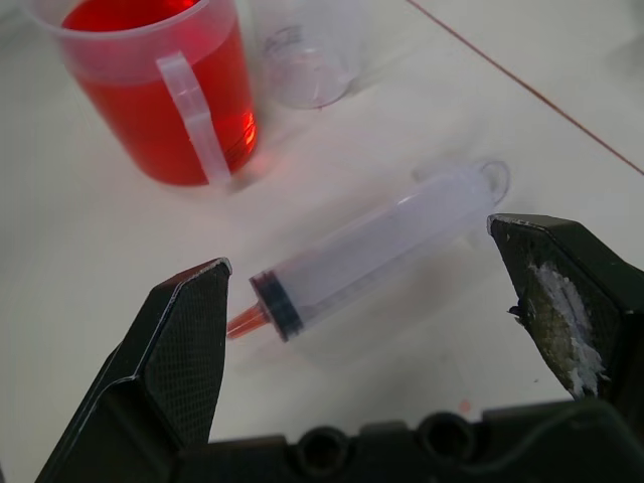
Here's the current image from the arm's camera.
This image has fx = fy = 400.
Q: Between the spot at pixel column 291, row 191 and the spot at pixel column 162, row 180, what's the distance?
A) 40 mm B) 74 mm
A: B)
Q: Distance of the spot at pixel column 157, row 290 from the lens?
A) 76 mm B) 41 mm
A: A)
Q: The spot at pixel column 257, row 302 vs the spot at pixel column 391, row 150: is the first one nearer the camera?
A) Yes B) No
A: A)
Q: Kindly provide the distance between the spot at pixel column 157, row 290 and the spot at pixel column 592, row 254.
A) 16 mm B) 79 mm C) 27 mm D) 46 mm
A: B)
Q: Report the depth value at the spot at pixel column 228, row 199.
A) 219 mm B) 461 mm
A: A)
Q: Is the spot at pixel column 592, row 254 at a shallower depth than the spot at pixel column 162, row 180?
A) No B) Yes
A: B)
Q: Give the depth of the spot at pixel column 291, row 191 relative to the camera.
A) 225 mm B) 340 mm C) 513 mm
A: A)
